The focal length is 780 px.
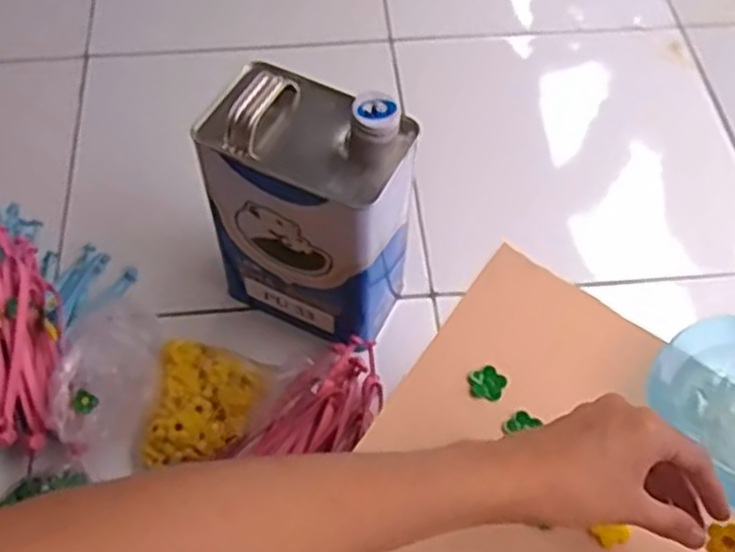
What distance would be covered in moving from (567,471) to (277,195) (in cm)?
35.1

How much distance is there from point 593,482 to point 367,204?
291mm

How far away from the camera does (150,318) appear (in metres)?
0.779

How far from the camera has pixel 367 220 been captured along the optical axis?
60.9 cm

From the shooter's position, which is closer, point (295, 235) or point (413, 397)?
point (413, 397)

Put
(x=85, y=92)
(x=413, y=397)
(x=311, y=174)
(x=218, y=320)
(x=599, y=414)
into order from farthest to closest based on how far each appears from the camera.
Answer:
(x=85, y=92) > (x=218, y=320) > (x=311, y=174) > (x=413, y=397) > (x=599, y=414)

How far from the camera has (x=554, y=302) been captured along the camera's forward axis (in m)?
0.534

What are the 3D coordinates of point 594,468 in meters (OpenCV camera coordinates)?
(0.107, 0.090, 0.368)

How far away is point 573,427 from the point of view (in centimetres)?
38.8

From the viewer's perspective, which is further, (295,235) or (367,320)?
(367,320)

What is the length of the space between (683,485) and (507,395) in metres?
0.121

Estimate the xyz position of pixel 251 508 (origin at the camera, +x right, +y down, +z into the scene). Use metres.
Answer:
(-0.042, 0.084, 0.282)

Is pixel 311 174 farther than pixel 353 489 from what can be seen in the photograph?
Yes

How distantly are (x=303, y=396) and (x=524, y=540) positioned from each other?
1.031 feet

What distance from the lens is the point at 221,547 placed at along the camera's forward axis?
27.0cm

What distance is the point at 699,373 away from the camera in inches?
19.66

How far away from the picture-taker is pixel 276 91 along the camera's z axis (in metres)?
0.629

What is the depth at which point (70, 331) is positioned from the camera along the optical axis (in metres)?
0.754

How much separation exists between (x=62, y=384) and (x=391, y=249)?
1.091 feet

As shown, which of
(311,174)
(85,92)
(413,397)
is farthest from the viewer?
(85,92)

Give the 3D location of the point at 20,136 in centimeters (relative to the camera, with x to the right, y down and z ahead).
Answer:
(-40.6, -16.3, 91.5)

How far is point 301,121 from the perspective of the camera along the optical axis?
0.661 m
